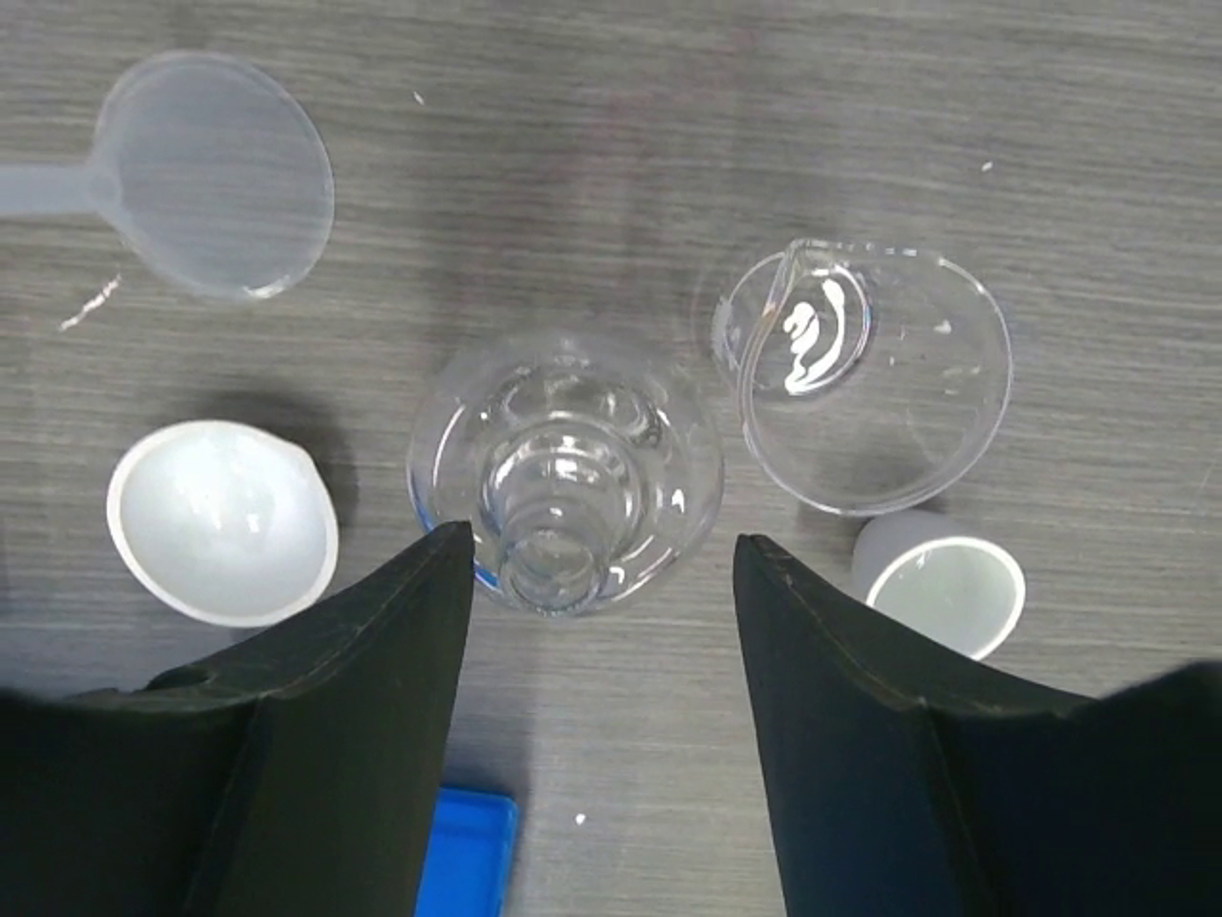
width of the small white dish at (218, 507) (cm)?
6.5
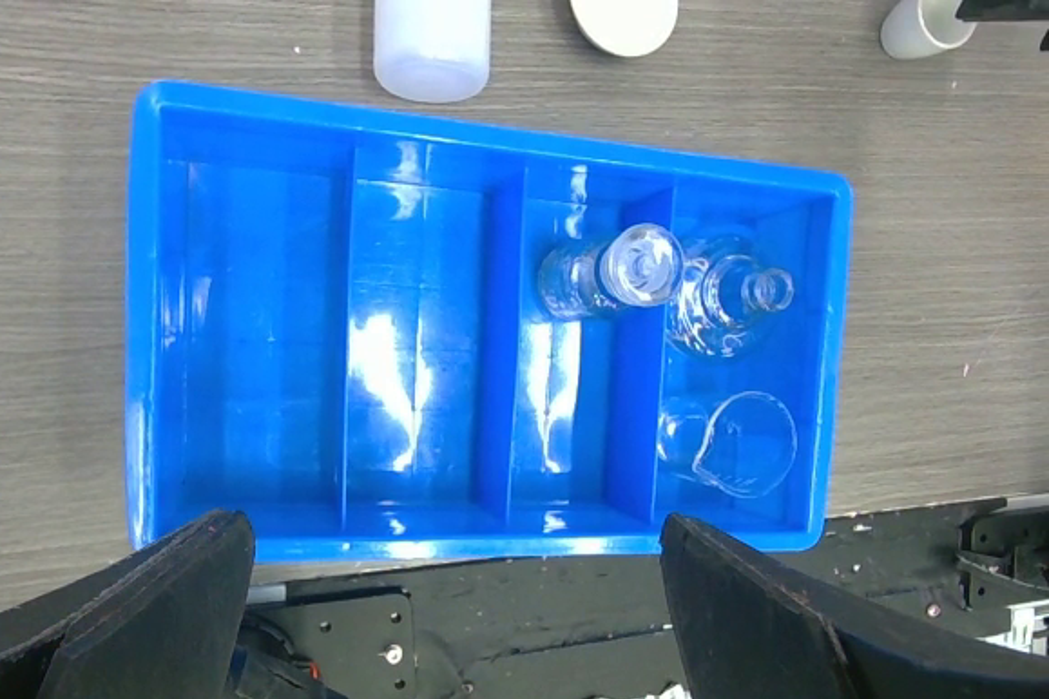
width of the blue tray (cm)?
19.5
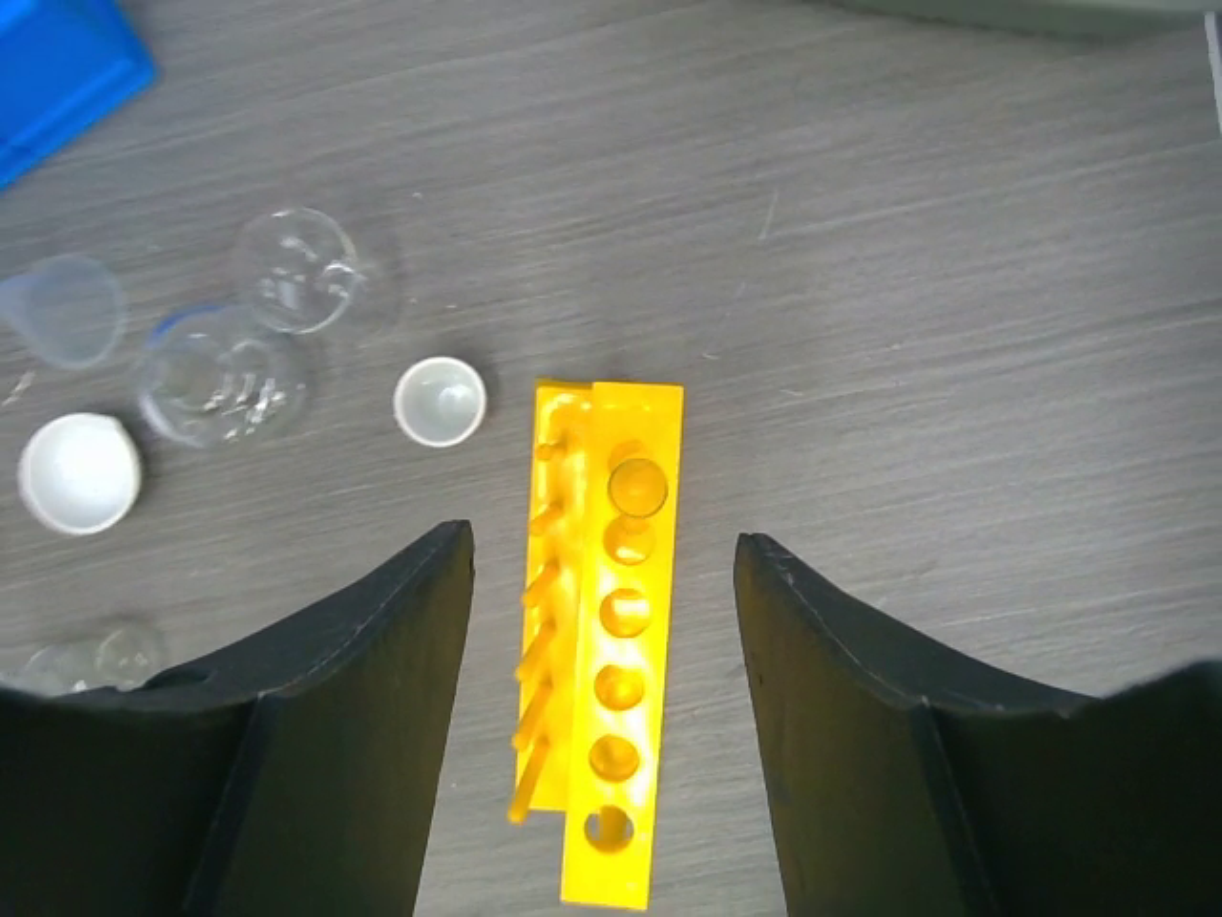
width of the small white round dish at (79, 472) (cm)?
6.8
